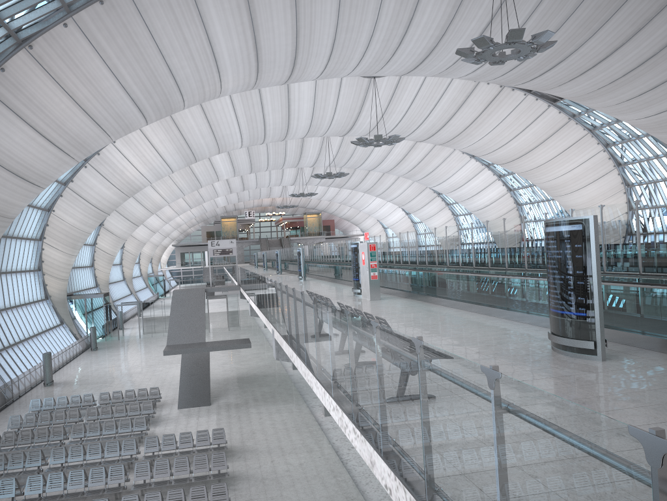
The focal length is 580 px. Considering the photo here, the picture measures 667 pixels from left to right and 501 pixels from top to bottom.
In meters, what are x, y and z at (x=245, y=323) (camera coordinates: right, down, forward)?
(-8.59, 7.13, 56.21)

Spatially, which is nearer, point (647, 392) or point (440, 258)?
point (647, 392)

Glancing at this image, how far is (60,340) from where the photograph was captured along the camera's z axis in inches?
1680

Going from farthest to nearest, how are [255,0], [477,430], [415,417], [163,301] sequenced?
[163,301] → [255,0] → [415,417] → [477,430]

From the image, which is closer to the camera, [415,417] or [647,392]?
[415,417]

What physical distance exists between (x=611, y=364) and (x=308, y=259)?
4051 cm

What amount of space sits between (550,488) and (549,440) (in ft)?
0.61

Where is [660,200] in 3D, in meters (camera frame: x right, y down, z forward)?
(5.53, -0.84, 9.77)

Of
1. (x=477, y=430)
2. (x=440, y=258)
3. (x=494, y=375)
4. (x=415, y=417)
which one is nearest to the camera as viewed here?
(x=494, y=375)

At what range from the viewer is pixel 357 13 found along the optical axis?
2696 cm

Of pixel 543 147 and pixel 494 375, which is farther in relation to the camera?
pixel 543 147

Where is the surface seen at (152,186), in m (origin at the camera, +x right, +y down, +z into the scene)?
(-18.90, -6.71, 60.41)

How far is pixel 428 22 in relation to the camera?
28.5m

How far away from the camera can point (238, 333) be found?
4940cm

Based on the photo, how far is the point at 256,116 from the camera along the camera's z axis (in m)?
44.3

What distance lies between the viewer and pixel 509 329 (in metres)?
10.5

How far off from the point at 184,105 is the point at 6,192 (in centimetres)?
973

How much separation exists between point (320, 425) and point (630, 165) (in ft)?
129

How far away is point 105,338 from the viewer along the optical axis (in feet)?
163

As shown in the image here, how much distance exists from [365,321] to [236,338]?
43254 mm

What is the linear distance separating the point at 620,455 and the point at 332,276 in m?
28.5

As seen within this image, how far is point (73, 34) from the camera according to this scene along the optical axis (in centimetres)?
2277

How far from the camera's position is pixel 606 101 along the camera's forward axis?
36.4m
